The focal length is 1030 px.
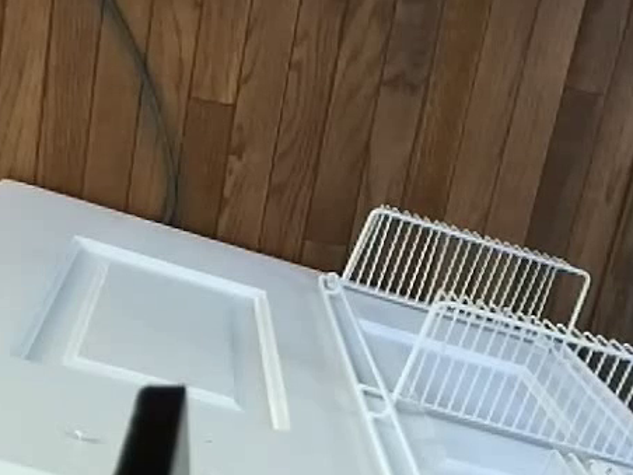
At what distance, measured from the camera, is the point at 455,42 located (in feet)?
4.14

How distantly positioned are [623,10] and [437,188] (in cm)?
30.4

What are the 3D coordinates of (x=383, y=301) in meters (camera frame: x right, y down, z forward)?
(0.080, 0.080, 1.255)

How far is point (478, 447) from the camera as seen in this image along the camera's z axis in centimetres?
89.2

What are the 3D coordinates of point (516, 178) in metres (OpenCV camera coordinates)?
(0.250, -0.073, 1.313)

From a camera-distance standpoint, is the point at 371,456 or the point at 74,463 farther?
the point at 371,456

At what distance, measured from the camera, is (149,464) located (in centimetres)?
12.9

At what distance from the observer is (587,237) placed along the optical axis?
134.0 centimetres

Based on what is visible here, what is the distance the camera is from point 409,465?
2.598 ft

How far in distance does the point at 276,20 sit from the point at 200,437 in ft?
2.12

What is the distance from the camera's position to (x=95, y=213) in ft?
4.06

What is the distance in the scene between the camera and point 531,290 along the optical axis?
1.33 meters

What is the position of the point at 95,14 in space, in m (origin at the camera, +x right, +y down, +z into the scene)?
(-0.260, -0.260, 1.216)

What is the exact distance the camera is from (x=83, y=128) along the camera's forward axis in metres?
1.25

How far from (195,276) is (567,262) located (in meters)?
0.51

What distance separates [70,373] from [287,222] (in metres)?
0.57

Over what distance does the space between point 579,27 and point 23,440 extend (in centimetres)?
89.2

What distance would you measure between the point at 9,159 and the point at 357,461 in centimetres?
68.0

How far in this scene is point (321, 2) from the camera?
4.058 feet
